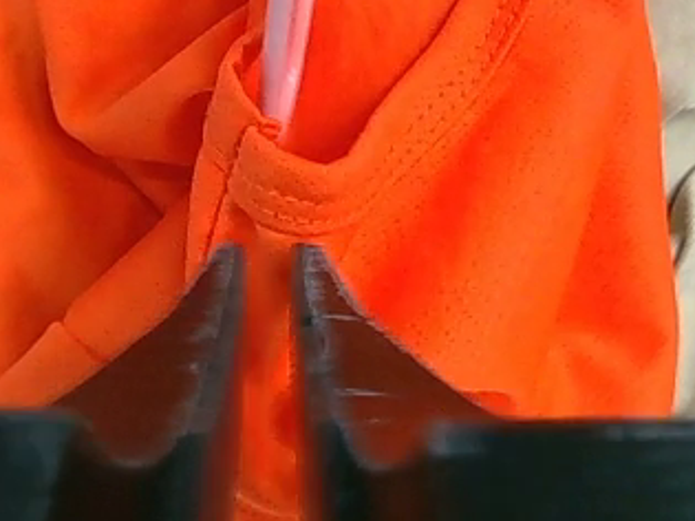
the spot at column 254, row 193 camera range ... 143 mm
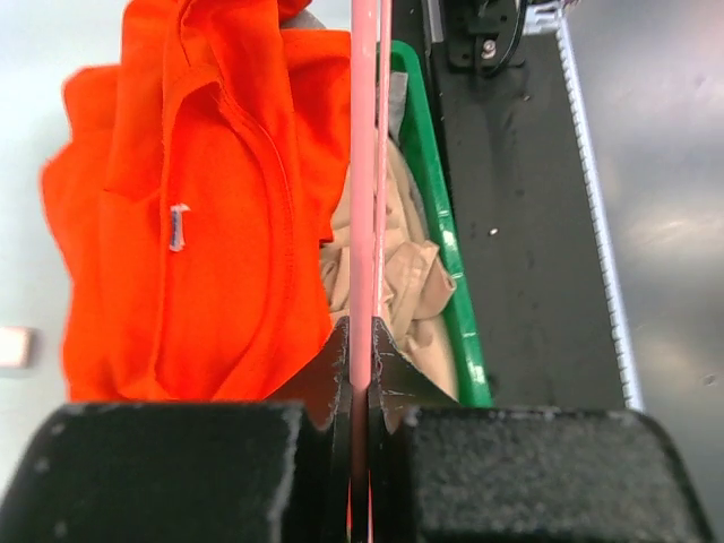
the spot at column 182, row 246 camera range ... 240 mm
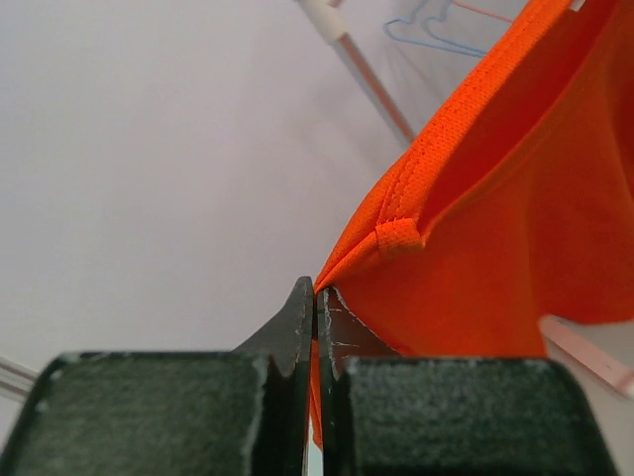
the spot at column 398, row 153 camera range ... 675 mm
